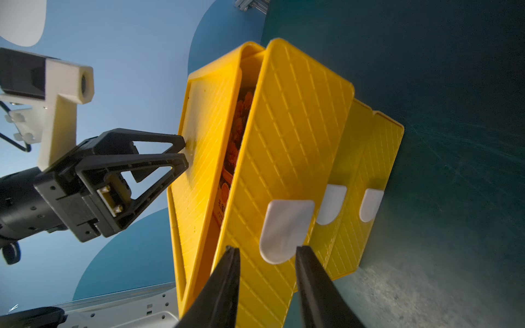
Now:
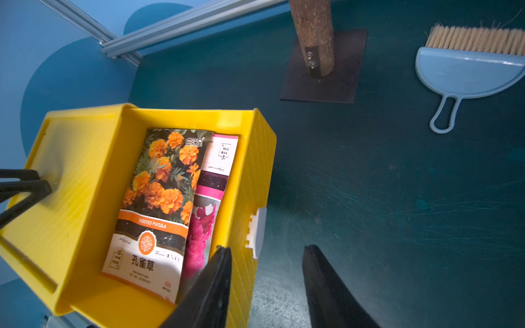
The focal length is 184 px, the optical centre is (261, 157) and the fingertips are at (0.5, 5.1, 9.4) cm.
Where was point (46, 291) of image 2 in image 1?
[180, 290]
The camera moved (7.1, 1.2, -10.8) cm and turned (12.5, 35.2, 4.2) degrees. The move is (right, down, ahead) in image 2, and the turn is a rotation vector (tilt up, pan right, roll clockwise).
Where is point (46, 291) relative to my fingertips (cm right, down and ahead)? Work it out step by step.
Match in image 1: (180, 290)
Lens distortion: small
Without the rotation = (180, 290) rotated by (-12.5, -35.2, -4.2) degrees = (-111, 575)
Disparity in y = 575 − 291 = 284 px
Pixels from centre = 575 − 157 = 418 px
Depth = (focal length × move down − pixels from centre × move ahead) ÷ disparity = (184 × 1.2 − 418 × (-10.8)) ÷ 284 = (220.8 − (-4514.4)) ÷ 284 = 4735.2 ÷ 284 = 16.7 cm
Right of the camera ≈ -19.5 cm
Down from the camera ≈ 11.4 cm
Offset = (right, down, depth) − fingertips = (-19.5, 11.4, 16.7) − (0.5, 5.1, 9.4) = (-20.0, 6.3, 7.3) cm
Between the fingers? no
